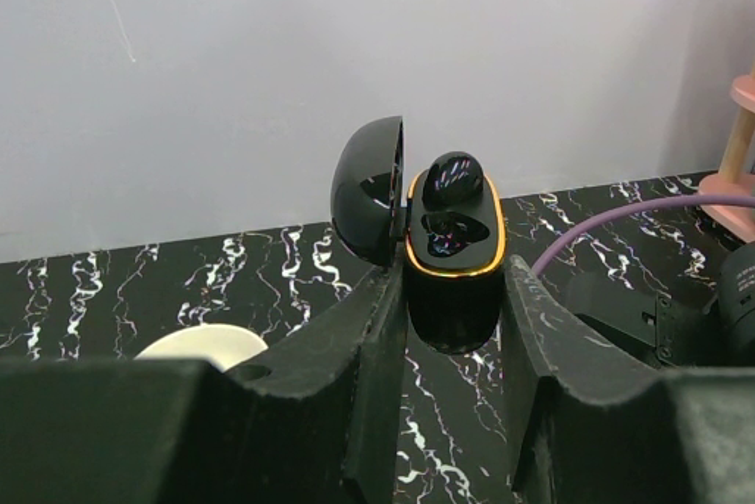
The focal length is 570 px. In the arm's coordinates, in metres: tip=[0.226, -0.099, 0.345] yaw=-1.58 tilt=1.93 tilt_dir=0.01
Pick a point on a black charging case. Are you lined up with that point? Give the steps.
Black charging case: pixel (456, 260)
Spot straight below the gripper: (453, 266)
Error right in the image ≈ 0.000 m
Error up in the image ≈ -0.020 m
Image right, in the arm's axes = (cos(yaw), sin(yaw)) = (cos(-1.58), sin(-1.58)) = (-0.009, -1.000)
Image up, in the arm's axes = (-sin(yaw), cos(yaw)) = (1.000, -0.009)
Move = error right × image right + error up × image up = 0.000 × (-0.009, -1.000) + (-0.020) × (1.000, -0.009) = (-0.020, 0.000) m
Target = tip + move = (0.226, -0.099) + (-0.020, 0.000) = (0.206, -0.099) m
Length of the move = √((-0.020)² + 0.000²) = 0.02000 m
Lined up (within 0.02 m)? 0.02000 ≥ 0.02, so no
